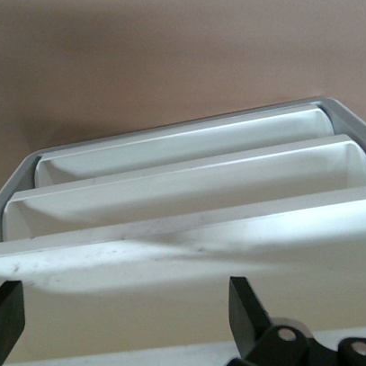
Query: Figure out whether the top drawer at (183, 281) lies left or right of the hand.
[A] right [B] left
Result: [A]
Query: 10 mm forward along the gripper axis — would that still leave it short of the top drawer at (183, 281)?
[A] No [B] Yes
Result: [B]
